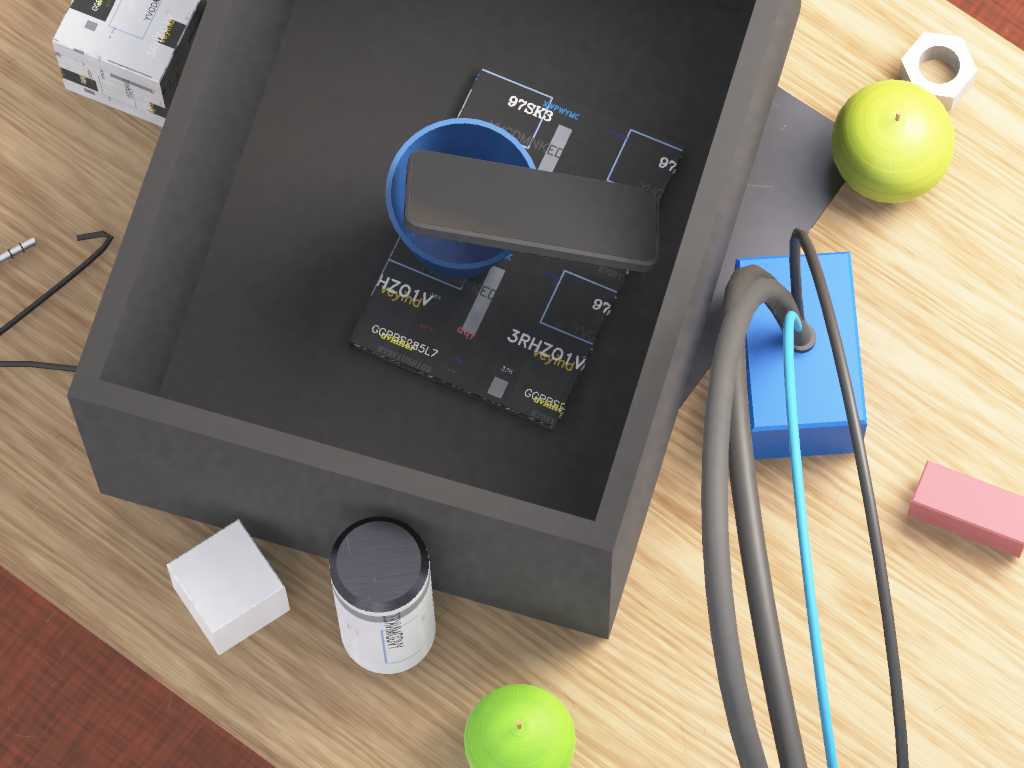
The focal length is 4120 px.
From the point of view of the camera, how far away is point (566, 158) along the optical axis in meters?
2.383

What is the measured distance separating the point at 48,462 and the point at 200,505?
0.338 ft

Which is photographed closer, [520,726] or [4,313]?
[520,726]

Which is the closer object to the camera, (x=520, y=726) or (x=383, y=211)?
(x=520, y=726)

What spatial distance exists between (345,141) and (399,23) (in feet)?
0.266

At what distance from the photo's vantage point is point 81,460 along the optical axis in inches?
92.11

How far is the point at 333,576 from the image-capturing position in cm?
217.9

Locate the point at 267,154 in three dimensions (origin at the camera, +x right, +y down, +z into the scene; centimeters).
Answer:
(-14.2, -13.4, 239.7)

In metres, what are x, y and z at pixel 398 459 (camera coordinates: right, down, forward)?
(-0.064, 0.043, 2.335)

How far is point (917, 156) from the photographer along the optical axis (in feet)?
7.643

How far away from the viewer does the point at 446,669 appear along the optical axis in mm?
2297

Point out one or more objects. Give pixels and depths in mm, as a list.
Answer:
- block [228,586]: 2265 mm
- can [383,594]: 2172 mm

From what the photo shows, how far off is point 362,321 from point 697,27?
0.886 ft

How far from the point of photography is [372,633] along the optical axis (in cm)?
221.5

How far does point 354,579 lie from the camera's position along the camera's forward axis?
85.64 inches

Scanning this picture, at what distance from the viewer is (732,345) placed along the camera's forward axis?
6.917 ft

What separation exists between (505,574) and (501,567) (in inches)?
0.45
